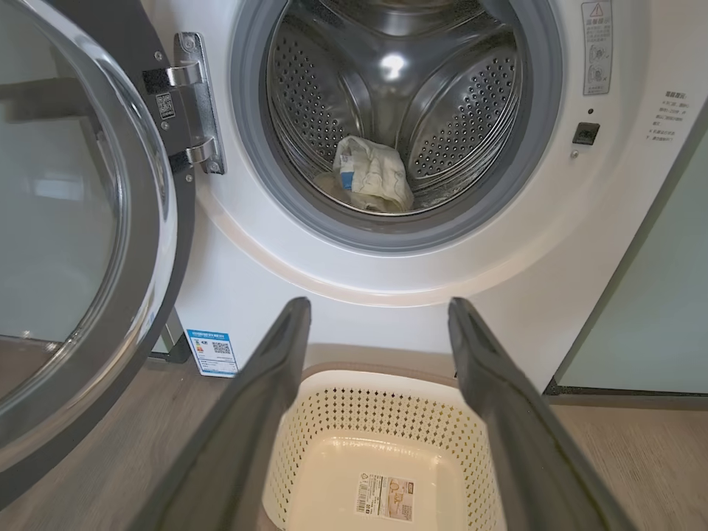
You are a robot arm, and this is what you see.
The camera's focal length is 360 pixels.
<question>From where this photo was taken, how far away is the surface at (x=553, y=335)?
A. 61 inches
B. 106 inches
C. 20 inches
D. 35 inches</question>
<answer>C</answer>
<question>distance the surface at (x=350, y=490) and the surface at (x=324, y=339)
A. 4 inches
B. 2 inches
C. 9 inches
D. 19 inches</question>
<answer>C</answer>
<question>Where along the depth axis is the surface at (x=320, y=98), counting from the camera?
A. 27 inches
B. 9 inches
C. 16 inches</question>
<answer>A</answer>
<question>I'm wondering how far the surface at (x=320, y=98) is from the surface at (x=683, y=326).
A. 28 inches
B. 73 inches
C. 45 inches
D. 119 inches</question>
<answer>A</answer>
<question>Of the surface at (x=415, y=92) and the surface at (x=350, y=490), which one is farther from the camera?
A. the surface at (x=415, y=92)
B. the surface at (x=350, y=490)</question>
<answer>A</answer>
